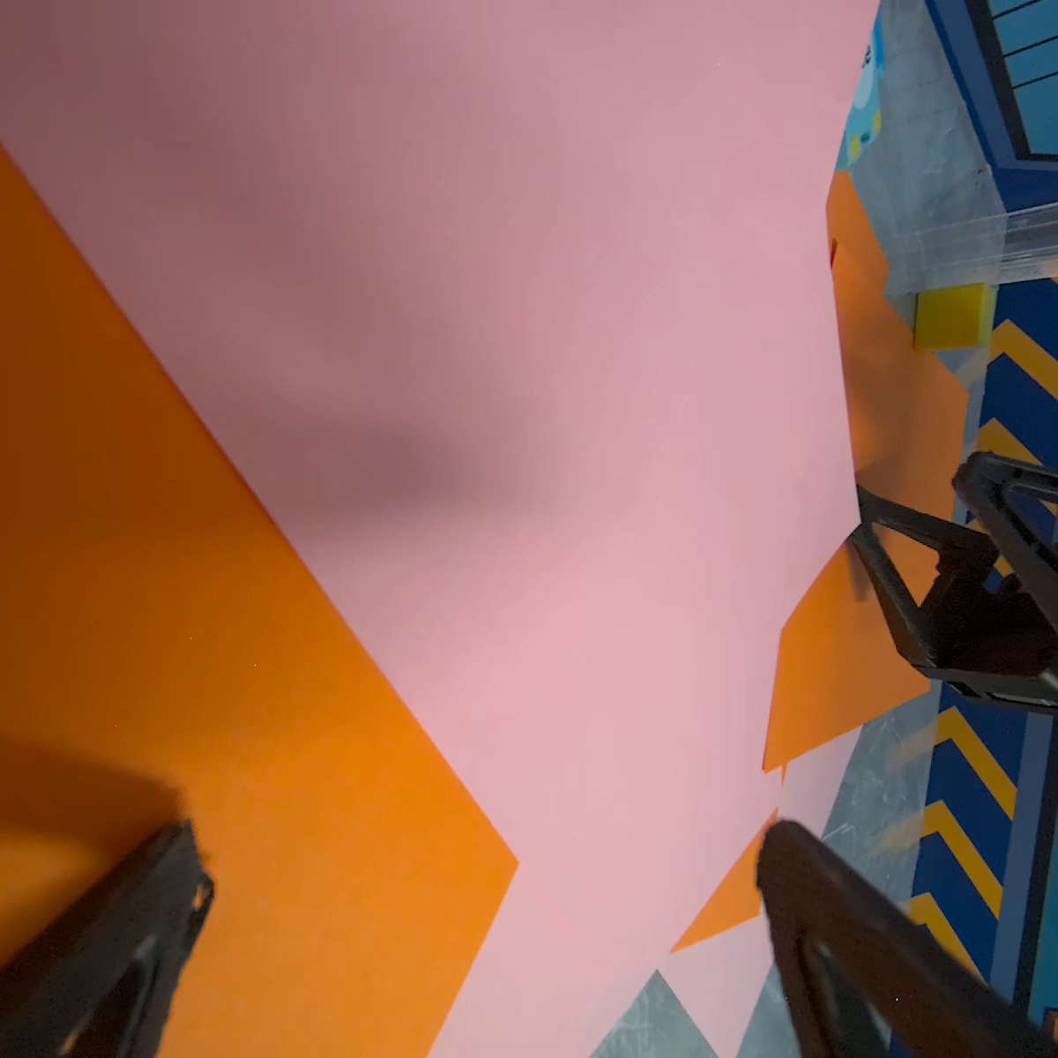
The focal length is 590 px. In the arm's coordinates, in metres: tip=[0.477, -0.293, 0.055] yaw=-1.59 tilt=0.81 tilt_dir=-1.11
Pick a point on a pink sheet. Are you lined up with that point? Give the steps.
Pink sheet: pixel (450, 236)
Going straight down, the gripper lands at: (369, 771)
Gap right in the image ≈ 0.017 m
Gap up in the image ≈ 0.098 m
Image right, in the arm's axes = (cos(yaw), sin(yaw)) = (cos(-1.59), sin(-1.59)) = (-0.019, -1.000)
Image up, in the arm's axes = (-sin(yaw), cos(yaw)) = (1.000, -0.019)
Move = gap right * image right + gap up * image up = 0.017 * (-0.019, -1.000) + 0.098 * (1.000, -0.019) = (0.098, -0.019) m
Goal = tip + move = (0.477, -0.293) + (0.098, -0.019) = (0.575, -0.312) m
Distance to move = sqrt(0.098^2 + (-0.019)^2) = 0.100 m
Lined up (within 0.02 m)? 0.100 >= 0.02, so no
